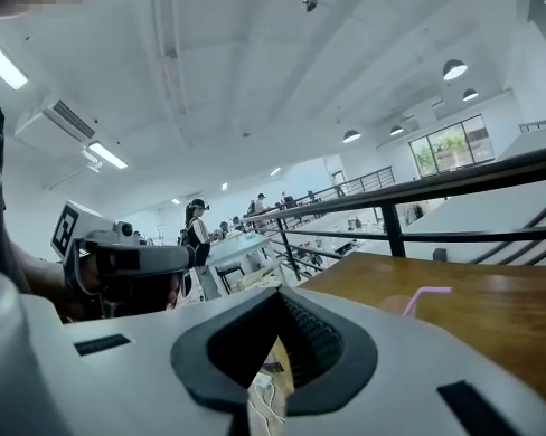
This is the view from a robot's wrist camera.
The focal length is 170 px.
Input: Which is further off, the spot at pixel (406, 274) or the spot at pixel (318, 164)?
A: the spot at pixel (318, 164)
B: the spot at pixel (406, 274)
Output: A
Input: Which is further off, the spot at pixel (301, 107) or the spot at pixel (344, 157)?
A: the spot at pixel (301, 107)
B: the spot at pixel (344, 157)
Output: B
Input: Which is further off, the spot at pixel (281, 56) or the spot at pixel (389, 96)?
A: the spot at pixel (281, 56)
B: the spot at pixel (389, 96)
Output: B
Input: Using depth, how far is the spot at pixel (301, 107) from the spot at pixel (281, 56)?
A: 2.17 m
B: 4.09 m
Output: A
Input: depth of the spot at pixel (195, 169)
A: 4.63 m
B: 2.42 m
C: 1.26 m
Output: A
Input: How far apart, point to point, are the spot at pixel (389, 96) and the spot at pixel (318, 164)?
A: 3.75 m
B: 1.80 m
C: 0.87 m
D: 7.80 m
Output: A
